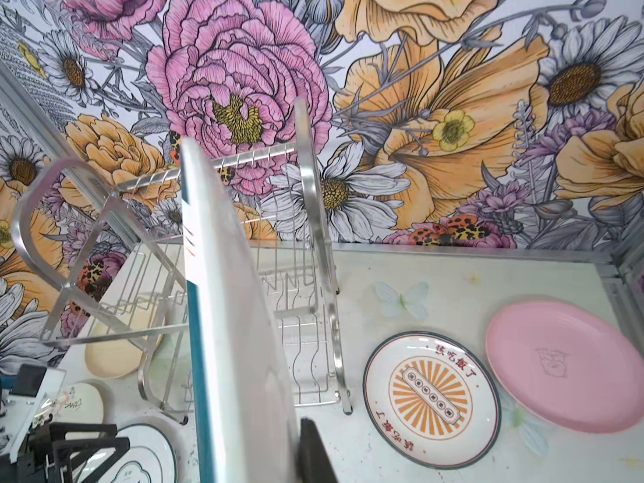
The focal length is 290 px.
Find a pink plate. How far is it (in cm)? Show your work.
Position in the image: (568, 368)
Edge pixels: (542, 418), (595, 316)
Size in pixels = √((595 − 542)² + (418 − 316)²) = 115 px
True size ≈ 18.4 cm
Distance from the camera = focal length × true size ÷ size in pixels = 290 × 18.4 ÷ 115 = 46.4 cm
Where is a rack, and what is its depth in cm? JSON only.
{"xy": [153, 244], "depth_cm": 53.3}
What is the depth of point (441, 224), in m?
0.628
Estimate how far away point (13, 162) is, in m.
0.651
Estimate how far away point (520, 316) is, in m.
0.507
